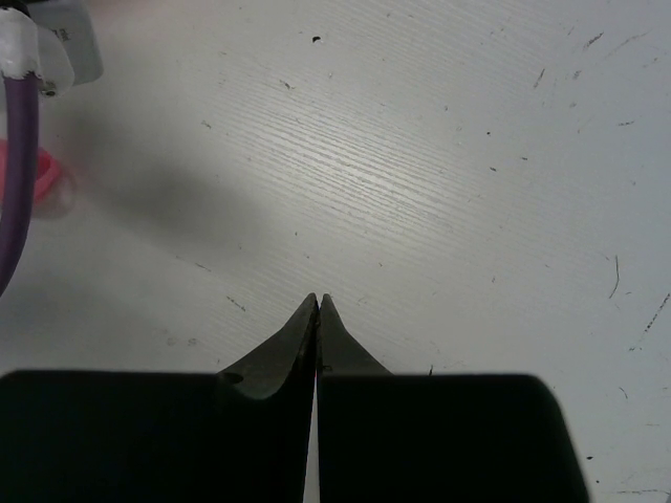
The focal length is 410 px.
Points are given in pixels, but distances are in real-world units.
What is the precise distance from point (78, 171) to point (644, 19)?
40.0 centimetres

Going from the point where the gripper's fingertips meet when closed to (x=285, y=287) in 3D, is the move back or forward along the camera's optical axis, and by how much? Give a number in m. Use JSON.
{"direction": "forward", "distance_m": 0.130}

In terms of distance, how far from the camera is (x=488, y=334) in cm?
27.1

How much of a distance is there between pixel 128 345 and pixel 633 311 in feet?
1.12

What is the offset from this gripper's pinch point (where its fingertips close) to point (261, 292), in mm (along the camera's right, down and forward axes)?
(-44, 7, 131)

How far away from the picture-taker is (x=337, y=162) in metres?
0.28

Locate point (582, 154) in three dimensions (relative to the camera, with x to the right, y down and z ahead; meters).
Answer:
(0.164, -0.069, 0.270)

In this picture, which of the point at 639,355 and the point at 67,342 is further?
the point at 67,342

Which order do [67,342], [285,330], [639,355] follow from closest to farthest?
[285,330] < [639,355] < [67,342]

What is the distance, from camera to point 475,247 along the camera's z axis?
0.895 feet

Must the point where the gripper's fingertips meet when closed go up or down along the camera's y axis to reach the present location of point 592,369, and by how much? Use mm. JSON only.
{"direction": "down", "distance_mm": 57}

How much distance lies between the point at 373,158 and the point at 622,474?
0.865 feet

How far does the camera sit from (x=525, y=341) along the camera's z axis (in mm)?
270

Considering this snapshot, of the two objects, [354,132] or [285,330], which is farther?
[354,132]

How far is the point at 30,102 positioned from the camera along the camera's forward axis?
4.95 inches

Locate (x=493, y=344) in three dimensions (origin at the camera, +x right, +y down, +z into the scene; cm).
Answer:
(10.4, 5.7, 27.1)

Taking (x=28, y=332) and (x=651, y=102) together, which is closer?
(x=651, y=102)

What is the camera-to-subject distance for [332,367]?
0.271 feet

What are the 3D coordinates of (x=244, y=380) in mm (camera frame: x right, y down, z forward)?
(-16, 22, 74)

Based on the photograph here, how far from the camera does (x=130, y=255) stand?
286mm

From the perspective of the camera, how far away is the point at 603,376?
0.875 feet

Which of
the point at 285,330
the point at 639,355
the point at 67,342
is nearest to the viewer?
the point at 285,330

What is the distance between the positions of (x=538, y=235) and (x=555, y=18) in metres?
0.15

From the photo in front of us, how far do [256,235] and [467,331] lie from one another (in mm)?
156

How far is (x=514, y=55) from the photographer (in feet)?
0.90

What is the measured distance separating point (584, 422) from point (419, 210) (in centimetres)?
17.7

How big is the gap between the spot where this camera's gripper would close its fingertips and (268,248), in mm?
139
